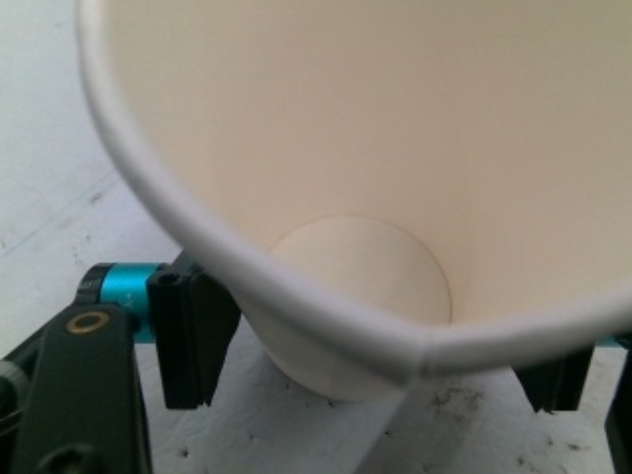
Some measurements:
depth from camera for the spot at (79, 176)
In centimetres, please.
14.5
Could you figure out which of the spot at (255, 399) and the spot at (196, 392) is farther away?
spot at (255, 399)
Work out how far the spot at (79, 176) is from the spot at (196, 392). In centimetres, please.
10.1
